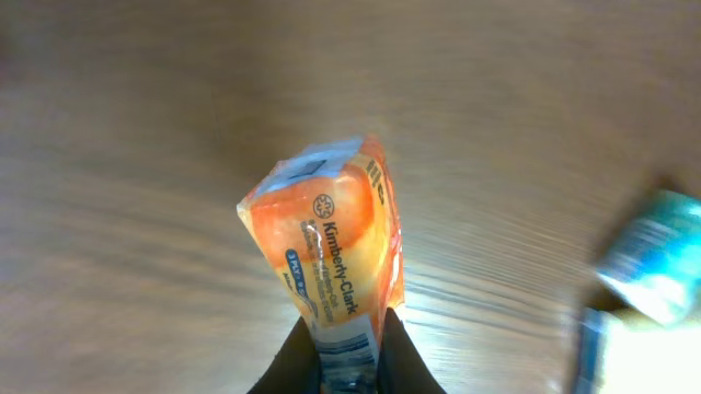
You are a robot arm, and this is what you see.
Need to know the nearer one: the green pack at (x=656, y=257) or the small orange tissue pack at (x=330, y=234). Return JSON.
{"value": "small orange tissue pack"}
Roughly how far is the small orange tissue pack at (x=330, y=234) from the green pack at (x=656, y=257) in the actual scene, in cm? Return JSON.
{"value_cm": 27.0}
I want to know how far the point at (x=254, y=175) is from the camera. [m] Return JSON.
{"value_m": 0.151}
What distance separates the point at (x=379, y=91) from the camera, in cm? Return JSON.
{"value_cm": 15.9}
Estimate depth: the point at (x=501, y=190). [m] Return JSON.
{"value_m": 0.197}
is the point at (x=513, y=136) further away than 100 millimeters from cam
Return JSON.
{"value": true}
